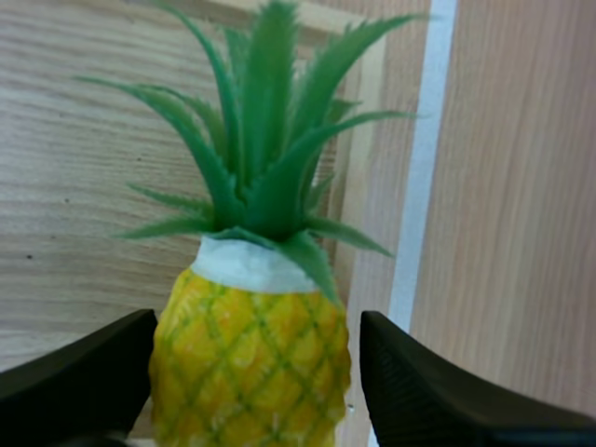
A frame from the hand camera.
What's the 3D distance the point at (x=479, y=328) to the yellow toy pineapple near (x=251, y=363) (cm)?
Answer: 13.8 cm
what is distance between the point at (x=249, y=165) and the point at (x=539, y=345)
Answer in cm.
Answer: 18.6 cm
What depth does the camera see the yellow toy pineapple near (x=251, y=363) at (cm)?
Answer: 8.1 cm
